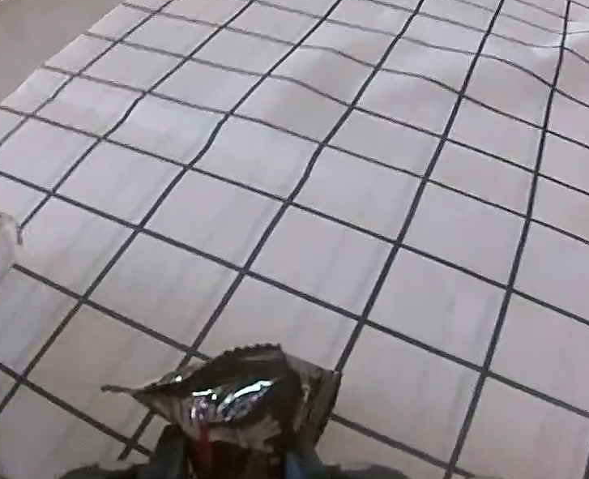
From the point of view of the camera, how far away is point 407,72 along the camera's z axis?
313 mm

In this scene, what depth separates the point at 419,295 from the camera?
0.722ft

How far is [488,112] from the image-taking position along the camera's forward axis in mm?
295

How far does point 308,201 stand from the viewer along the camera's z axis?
248 mm

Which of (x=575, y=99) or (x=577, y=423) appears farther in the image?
(x=575, y=99)

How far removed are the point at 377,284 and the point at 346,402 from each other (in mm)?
50

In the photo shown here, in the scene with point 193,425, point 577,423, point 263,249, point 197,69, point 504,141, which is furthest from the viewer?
point 197,69

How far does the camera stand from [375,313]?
21.4 centimetres

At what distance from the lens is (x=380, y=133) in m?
0.28

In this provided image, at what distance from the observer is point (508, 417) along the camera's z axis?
7.44 inches

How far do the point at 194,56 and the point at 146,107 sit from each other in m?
0.05

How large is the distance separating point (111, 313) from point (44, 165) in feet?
0.30

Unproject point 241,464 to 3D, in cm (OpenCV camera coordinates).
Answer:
(-1.1, 4.8, 12.3)

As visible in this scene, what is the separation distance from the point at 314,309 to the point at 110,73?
18.1 centimetres

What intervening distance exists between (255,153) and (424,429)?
0.460ft

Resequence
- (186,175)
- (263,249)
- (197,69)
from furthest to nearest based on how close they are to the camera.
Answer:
(197,69)
(186,175)
(263,249)

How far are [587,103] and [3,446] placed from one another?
33.1 cm

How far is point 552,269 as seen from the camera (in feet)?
0.76

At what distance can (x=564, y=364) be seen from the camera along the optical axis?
20.3 centimetres

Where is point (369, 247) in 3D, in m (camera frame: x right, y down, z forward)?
(0.029, 0.003, 0.234)

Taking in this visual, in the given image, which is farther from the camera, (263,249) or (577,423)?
(263,249)

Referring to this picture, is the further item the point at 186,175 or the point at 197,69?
the point at 197,69

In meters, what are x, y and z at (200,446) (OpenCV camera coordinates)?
(-0.020, 0.044, 0.122)
